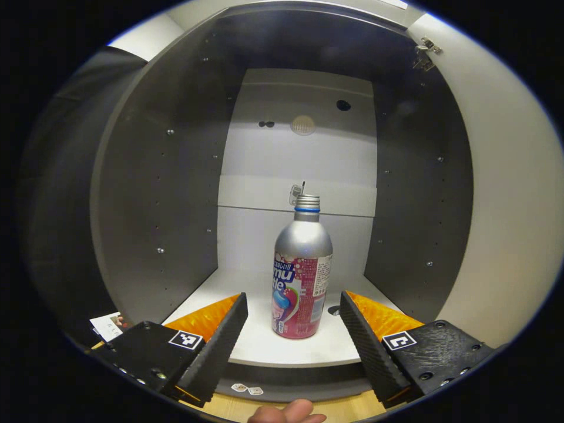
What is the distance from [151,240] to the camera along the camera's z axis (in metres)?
0.172

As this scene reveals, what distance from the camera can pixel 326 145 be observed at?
0.367 meters

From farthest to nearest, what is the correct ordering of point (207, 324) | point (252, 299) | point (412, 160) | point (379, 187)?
point (379, 187)
point (252, 299)
point (412, 160)
point (207, 324)

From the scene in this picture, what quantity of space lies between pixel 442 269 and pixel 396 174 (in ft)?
0.664

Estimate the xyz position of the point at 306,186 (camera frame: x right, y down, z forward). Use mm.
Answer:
(49, -58, 374)

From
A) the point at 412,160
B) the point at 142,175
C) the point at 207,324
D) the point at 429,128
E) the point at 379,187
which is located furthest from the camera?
the point at 379,187

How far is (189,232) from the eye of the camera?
265 mm

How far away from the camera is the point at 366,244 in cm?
37.3

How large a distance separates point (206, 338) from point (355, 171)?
39.3 cm

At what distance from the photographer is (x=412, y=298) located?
0.193 m

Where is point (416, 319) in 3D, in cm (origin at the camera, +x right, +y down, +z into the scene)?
(18.0, 17.1, 16.8)

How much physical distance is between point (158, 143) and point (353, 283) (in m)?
0.419

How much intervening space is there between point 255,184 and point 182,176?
171mm

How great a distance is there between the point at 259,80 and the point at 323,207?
0.394 metres

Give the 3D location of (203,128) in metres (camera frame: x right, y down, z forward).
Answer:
(-0.130, -0.151, 0.257)

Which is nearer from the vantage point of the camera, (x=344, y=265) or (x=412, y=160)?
(x=412, y=160)

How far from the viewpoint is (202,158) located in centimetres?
28.0

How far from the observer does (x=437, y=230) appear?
17.3 centimetres

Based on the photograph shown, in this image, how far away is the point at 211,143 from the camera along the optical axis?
11.80 inches

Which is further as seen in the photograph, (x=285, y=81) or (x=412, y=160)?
(x=285, y=81)

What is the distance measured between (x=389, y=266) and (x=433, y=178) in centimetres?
18.8

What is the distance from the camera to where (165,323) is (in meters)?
0.164

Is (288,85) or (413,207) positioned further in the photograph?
(288,85)
